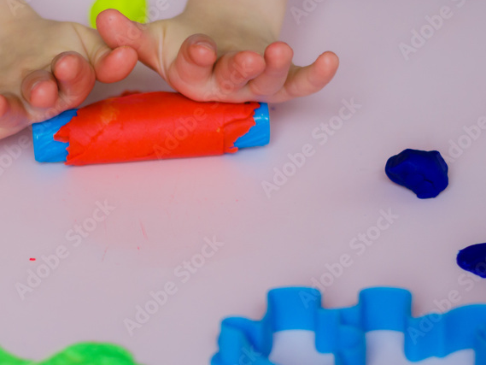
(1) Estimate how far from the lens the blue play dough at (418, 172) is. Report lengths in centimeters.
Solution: 61.0
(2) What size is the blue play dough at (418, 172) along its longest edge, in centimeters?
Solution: 3.0
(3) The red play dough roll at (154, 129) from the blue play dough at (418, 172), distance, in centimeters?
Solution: 12.8
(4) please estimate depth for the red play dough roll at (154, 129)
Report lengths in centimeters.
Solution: 64.6
